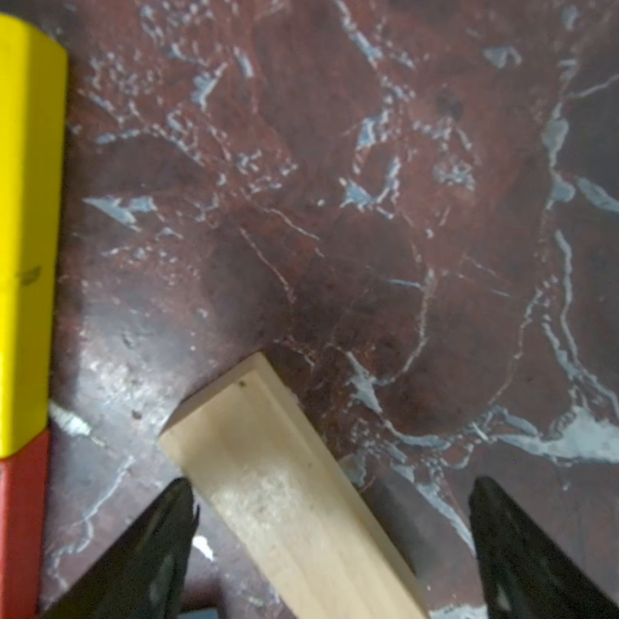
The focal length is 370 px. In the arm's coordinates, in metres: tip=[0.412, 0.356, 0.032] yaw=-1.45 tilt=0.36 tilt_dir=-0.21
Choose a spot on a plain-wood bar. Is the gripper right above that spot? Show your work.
Plain-wood bar: pixel (291, 491)
Spot straight below the gripper: (332, 494)
Error right in the image ≈ -0.010 m
Error up in the image ≈ 0.001 m
Image right, in the arm's axes = (cos(yaw), sin(yaw)) = (cos(-1.45), sin(-1.45)) = (0.121, -0.993)
Image up, in the arm's axes = (-sin(yaw), cos(yaw)) = (0.993, 0.121)
Move = error right · image right + error up · image up = -0.010 · (0.121, -0.993) + 0.001 · (0.993, 0.121) = (0.000, 0.010) m
Target = tip + move = (0.412, 0.356) + (0.000, 0.010) = (0.412, 0.366) m
Length of the move = √(0.000² + 0.010²) = 0.010 m
Lined up (within 0.02 m)? 0.010 < 0.02, so yes
